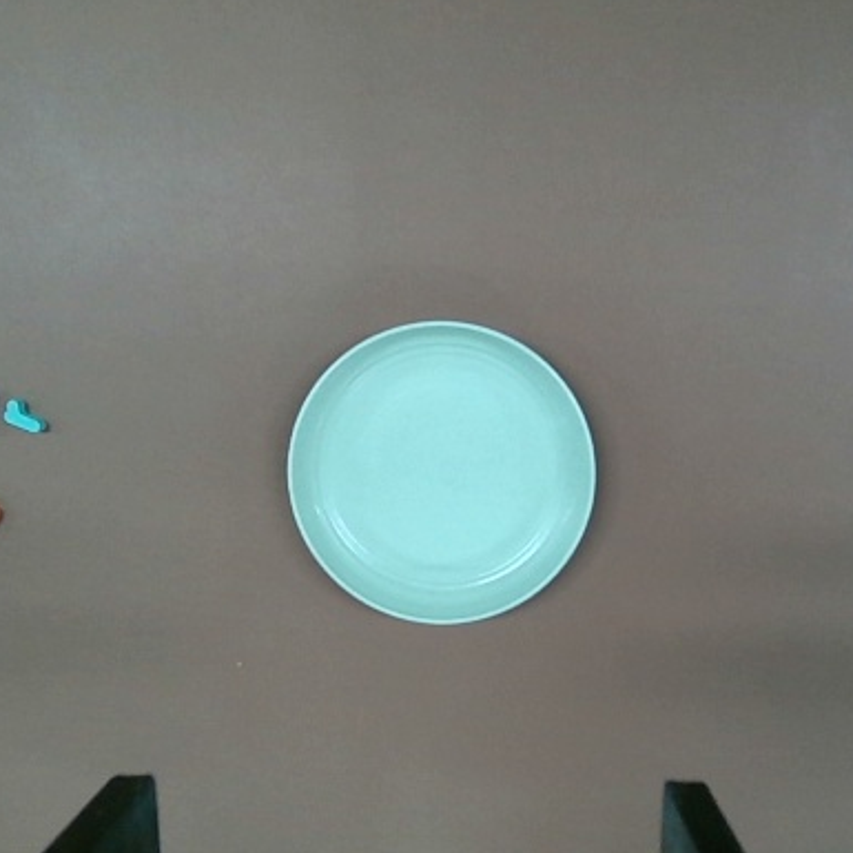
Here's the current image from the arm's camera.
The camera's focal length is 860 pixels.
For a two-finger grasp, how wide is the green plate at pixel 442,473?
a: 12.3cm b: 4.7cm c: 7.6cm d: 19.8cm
d
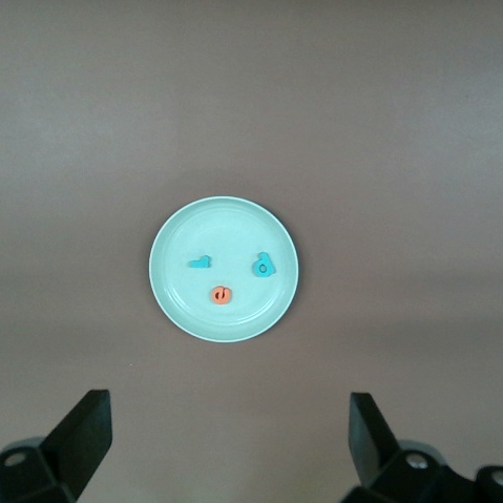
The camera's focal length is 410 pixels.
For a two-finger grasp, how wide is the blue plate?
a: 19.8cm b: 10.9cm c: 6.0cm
a
